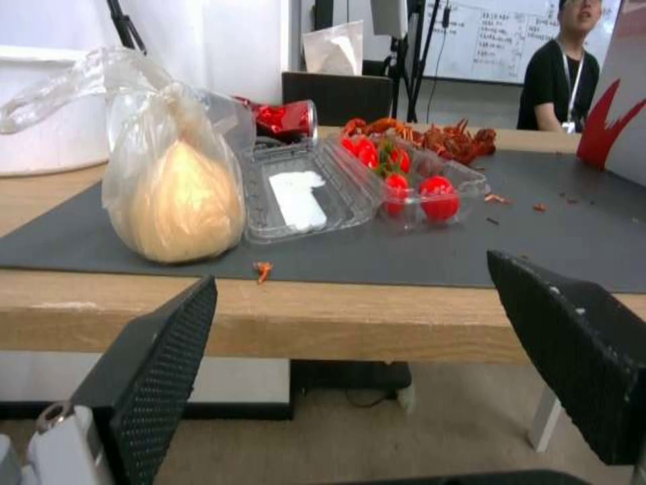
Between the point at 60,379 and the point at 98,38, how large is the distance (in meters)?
0.83

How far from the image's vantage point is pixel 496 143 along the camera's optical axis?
614 millimetres

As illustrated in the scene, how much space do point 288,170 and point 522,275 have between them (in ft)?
1.01

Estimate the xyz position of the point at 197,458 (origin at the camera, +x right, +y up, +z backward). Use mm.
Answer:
(-377, -482, -983)

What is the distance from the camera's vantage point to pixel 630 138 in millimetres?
431

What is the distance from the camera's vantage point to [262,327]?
0.18 meters

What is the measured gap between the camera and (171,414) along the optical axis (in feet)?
0.28

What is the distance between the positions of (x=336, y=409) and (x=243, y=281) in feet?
3.35

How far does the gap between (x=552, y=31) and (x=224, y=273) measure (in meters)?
3.11

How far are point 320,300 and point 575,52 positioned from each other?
200.5cm

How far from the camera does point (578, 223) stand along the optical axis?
308 mm

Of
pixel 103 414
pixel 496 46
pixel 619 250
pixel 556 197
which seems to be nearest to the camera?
pixel 103 414

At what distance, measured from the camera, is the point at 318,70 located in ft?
2.26

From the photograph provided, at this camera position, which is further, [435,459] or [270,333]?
[435,459]

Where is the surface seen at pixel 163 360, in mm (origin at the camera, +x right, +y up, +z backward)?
(-41, -22, -83)

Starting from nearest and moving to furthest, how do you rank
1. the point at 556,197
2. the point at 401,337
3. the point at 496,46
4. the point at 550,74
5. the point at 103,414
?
1. the point at 103,414
2. the point at 401,337
3. the point at 556,197
4. the point at 550,74
5. the point at 496,46

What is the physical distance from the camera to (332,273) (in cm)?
21.9

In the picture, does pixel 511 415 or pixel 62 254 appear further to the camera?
pixel 511 415

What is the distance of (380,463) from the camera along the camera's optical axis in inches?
39.25

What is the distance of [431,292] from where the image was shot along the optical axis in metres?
0.20

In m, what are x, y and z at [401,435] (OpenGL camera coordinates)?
(0.263, -0.469, -1.074)

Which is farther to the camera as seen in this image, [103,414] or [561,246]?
[561,246]

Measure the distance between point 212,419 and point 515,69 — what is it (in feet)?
9.18
